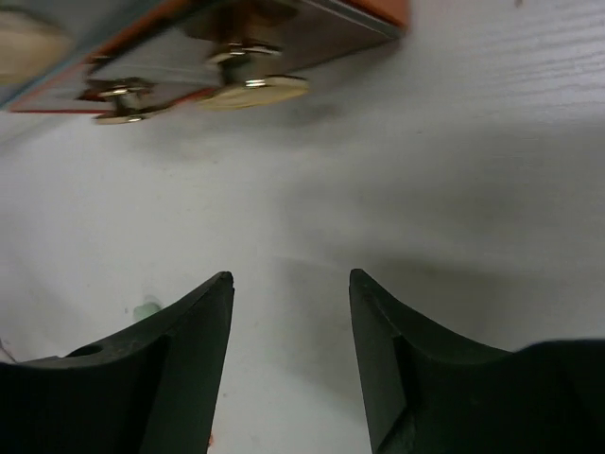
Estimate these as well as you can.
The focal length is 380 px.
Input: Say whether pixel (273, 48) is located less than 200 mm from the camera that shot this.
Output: yes
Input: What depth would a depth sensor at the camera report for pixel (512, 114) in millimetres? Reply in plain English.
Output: Estimated at 117 mm.
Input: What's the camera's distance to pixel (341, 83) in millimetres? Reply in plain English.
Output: About 150 mm.
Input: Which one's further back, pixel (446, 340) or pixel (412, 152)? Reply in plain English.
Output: Pixel (412, 152) is deeper.
